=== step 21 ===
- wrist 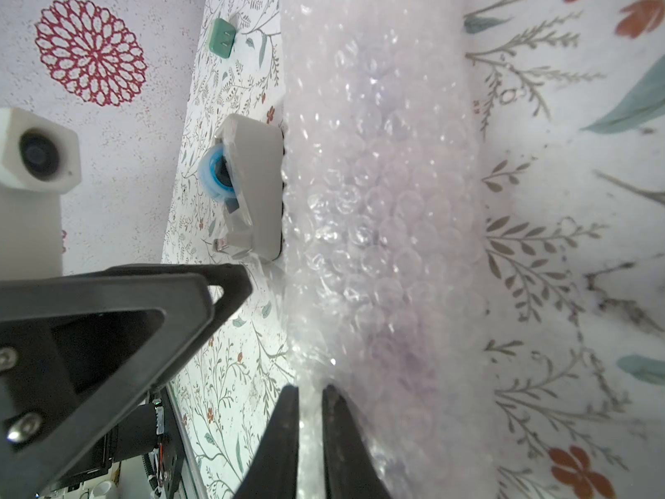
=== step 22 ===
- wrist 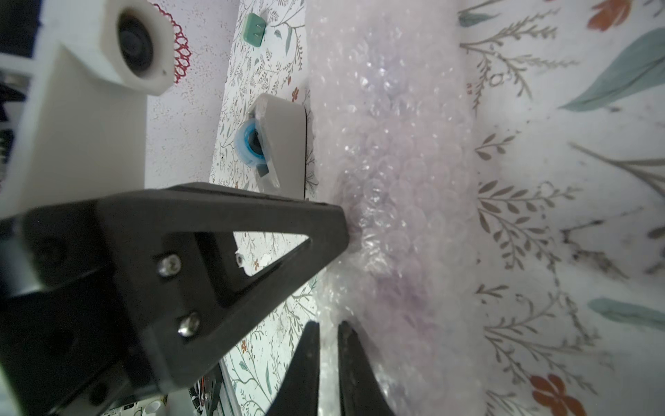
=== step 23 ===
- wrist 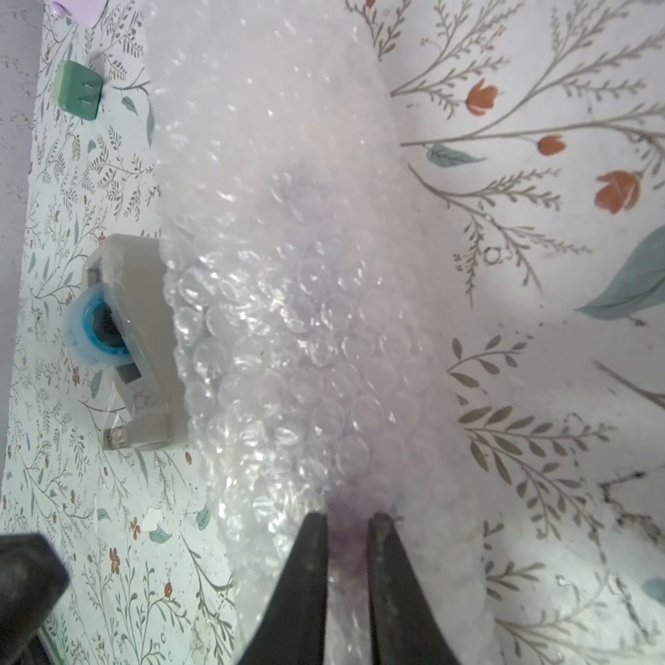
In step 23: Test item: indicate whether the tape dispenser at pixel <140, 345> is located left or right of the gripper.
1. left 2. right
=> 1
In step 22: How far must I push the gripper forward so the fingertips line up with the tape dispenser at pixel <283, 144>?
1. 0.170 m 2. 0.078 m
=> 1
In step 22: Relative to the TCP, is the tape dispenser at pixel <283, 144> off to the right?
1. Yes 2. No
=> 2
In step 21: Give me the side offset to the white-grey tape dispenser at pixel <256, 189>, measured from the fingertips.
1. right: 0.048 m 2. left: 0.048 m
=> 2
